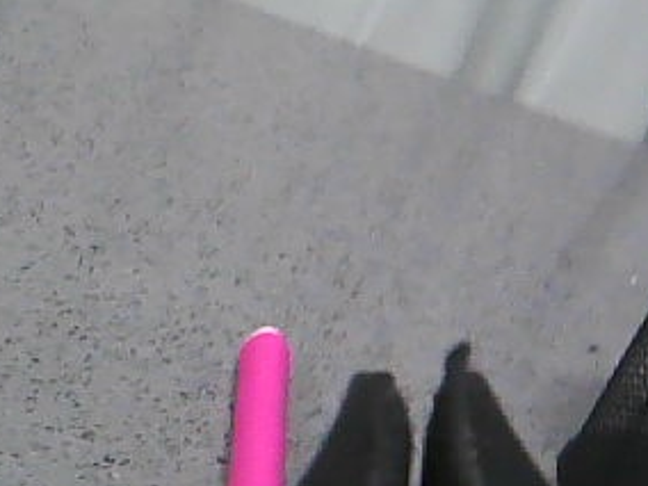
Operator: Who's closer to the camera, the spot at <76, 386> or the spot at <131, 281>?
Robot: spot at <76, 386>
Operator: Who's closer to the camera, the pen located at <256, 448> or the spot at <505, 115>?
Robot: pen located at <256, 448>
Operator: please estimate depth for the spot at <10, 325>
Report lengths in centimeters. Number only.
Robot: 34.7
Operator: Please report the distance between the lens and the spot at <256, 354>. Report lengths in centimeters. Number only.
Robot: 35.5
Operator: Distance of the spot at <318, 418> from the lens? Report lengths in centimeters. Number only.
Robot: 36.1
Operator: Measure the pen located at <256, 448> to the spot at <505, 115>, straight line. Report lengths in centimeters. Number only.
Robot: 39.0
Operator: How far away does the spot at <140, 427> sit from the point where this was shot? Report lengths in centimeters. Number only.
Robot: 33.0
